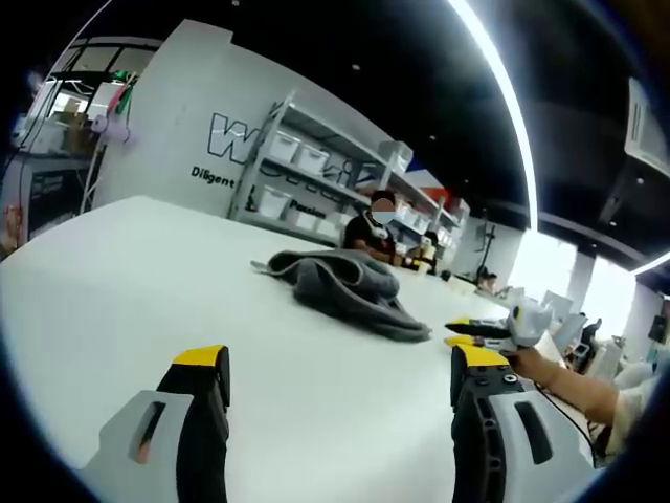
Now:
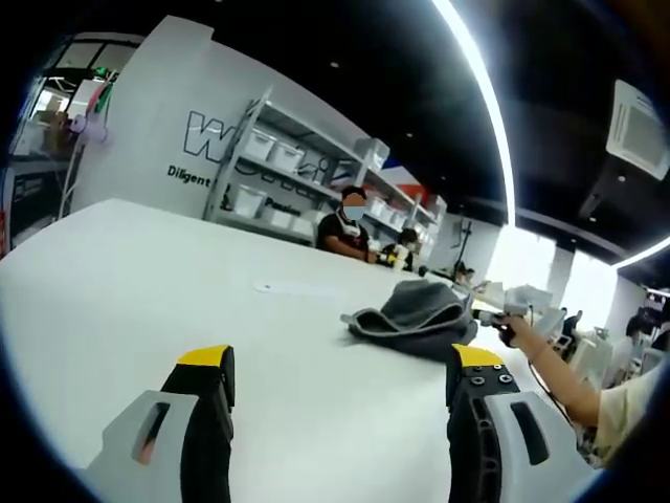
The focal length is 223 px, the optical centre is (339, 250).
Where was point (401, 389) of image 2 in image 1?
[434, 386]
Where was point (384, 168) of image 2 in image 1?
[408, 171]
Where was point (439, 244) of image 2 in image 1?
[462, 248]
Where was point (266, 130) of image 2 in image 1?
[290, 132]
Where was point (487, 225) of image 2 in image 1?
[510, 230]
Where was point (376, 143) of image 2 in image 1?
[399, 145]
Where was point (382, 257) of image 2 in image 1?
[408, 260]
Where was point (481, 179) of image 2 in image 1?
[503, 182]
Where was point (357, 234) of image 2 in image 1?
[384, 236]
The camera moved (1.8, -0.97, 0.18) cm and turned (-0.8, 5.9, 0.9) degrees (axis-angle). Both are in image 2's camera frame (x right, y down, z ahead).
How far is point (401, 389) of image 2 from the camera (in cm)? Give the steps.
Match in image 1: (434, 386)
Lens distortion: too large to triangulate
Depth by eye ~ 21.7 cm
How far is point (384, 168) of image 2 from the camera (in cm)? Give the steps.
Match in image 1: (408, 171)
Lens distortion: too large to triangulate
Depth by eye ~ 393.8 cm
